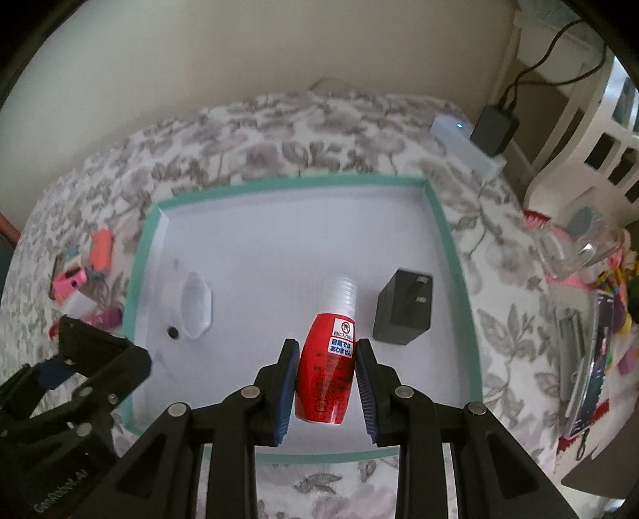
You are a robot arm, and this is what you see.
[request] Wider than 10 millimetres? I mean the red glue bottle.
[reply] yes
